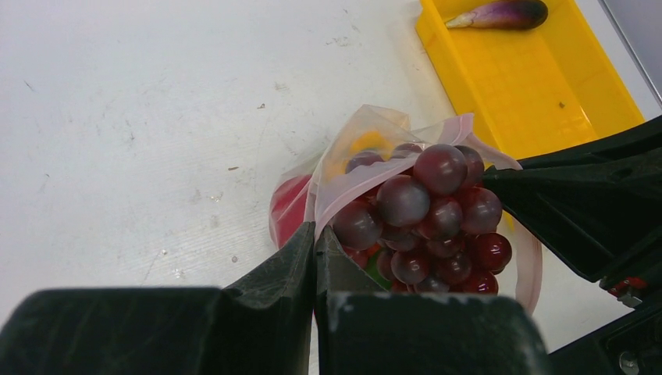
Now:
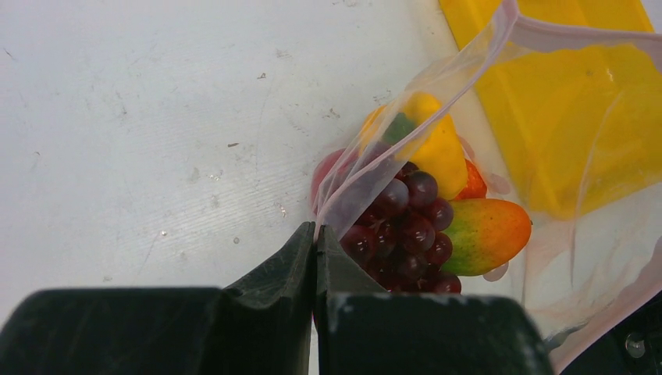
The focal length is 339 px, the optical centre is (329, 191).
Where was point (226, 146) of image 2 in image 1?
[227, 169]
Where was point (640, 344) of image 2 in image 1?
[633, 363]
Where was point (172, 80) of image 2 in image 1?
[178, 109]
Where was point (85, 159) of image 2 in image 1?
[92, 181]
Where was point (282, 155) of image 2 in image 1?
[279, 178]
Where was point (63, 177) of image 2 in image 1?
[70, 198]
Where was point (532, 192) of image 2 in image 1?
hidden
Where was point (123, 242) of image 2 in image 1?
[124, 260]
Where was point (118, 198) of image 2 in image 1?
[121, 217]
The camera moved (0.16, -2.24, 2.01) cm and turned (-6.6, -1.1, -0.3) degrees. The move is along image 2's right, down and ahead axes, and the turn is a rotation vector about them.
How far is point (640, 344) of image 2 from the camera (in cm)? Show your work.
Match in image 1: (633, 363)
Lens distortion: small
With the camera's turn undone = (633, 363) rotated by (6.6, 1.1, 0.3) degrees = (628, 320)
Disparity in y = 320 − 344 = -24 px
Pixels from centre = 320 − 191 = 129 px
Depth = (focal length × move down − pixels from centre × move ahead) / disparity = (339 × (-2.24) − 129 × 2.01) / (-24) = (-759.36 − 259.29) / (-24) = -1018.65 / (-24) = 42.4 cm
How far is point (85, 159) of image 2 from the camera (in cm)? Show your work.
Match in image 1: (92, 181)
Lens distortion: small
With the camera's turn undone = (92, 181) rotated by (6.6, 1.1, 0.3) degrees = (99, 141)
Disparity in y = 141 − 159 = -18 px
Pixels from centre = 141 − 191 = -50 px
Depth = (focal length × move down − pixels from centre × move ahead) / disparity = (339 × (-2.24) − (-50) × 2.01) / (-18) = (-759.36 − (-100.5)) / (-18) = -658.86 / (-18) = 36.6 cm
